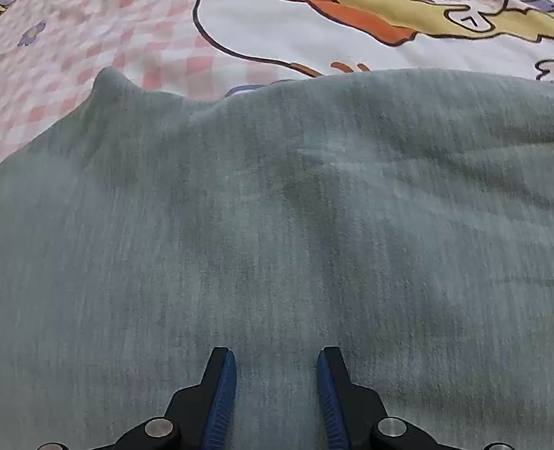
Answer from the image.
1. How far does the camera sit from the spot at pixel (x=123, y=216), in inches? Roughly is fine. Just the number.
6
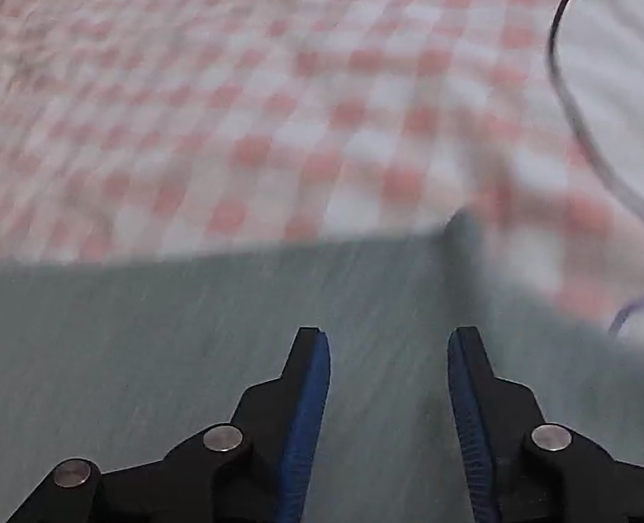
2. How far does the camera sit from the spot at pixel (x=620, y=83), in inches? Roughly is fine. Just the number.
7
